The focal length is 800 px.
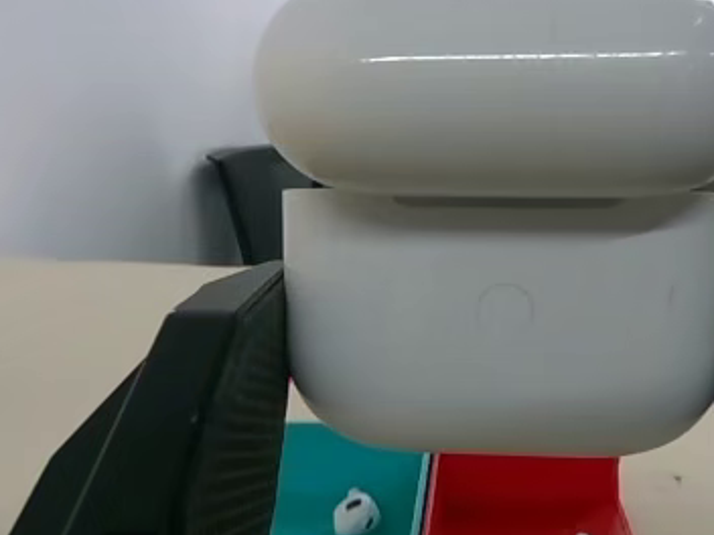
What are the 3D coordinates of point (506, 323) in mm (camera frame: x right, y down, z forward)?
(16, 6, 86)

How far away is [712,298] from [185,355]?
5.5 centimetres

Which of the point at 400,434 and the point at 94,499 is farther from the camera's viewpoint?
the point at 400,434

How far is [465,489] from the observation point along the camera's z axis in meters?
0.362

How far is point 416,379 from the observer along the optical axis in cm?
8.8

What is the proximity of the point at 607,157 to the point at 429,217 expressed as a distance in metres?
0.021

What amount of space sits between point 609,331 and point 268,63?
4.5 cm

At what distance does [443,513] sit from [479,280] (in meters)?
0.297

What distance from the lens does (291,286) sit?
0.310 ft

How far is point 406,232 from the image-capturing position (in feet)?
0.286

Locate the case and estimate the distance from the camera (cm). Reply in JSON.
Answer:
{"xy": [508, 268], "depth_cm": 8.5}

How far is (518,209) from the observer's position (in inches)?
3.35

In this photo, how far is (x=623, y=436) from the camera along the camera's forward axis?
8.6 centimetres

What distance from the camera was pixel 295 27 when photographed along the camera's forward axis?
8.0 centimetres

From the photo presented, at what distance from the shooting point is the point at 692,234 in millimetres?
82

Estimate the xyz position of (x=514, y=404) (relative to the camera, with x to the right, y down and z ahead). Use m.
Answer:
(0.017, 0.015, 0.087)
